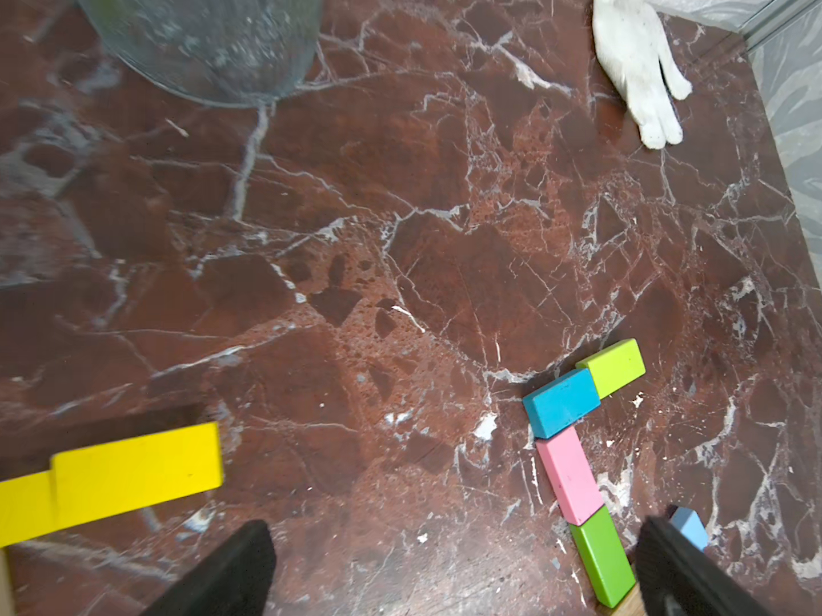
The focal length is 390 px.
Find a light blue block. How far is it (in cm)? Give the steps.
Position in the image: (565, 400)
Opposite edges: (550, 383), (573, 423)
Span in the image = √((573 − 550)² + (423 − 383)²) = 46 px
Actual span ≈ 3.4 cm
Depth = focal length × actual span ÷ span in the image = 390 × 3.4 ÷ 46 = 28.8 cm
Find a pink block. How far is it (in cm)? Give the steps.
Position in the image: (561, 450)
Opposite edges: (554, 436), (587, 518)
Span in the image = √((587 − 554)² + (518 − 436)²) = 88 px
Actual span ≈ 6.1 cm
Depth = focal length × actual span ÷ span in the image = 390 × 6.1 ÷ 88 = 27.0 cm
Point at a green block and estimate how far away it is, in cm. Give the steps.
Position in the image: (596, 535)
Opposite edges: (588, 518), (621, 599)
Span in the image = √((621 − 588)² + (599 − 518)²) = 87 px
Actual span ≈ 6.1 cm
Depth = focal length × actual span ÷ span in the image = 390 × 6.1 ÷ 87 = 27.3 cm
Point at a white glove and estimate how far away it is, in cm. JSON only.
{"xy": [630, 36], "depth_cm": 41.3}
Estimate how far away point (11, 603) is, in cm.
16.3
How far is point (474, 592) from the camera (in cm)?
25.1
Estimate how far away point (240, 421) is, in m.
0.210
